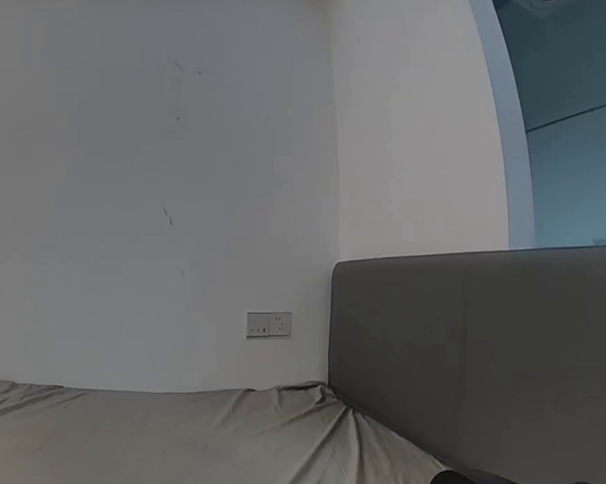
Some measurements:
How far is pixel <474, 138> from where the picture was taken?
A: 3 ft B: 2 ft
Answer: A
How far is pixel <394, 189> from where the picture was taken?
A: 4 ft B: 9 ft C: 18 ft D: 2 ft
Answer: A
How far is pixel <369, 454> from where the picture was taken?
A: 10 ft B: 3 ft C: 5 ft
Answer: B
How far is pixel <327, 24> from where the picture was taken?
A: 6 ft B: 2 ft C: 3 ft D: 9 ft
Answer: A
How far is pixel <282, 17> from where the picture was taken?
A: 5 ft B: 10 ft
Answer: A
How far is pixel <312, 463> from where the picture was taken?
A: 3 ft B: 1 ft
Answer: A
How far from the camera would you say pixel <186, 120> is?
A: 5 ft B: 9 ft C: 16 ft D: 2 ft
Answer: A
